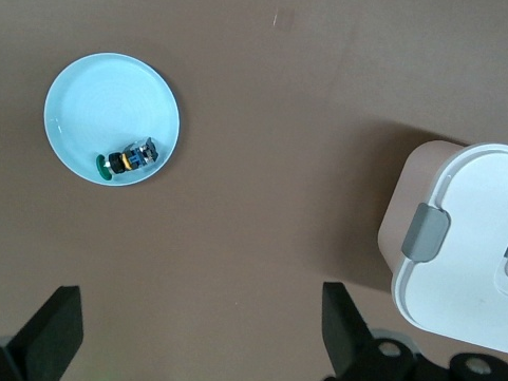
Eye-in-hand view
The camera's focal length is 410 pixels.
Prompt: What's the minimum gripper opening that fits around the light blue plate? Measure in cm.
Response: 18.8 centimetres

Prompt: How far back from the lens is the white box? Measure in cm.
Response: 45.2 centimetres

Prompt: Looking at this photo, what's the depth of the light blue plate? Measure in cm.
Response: 57.3 centimetres

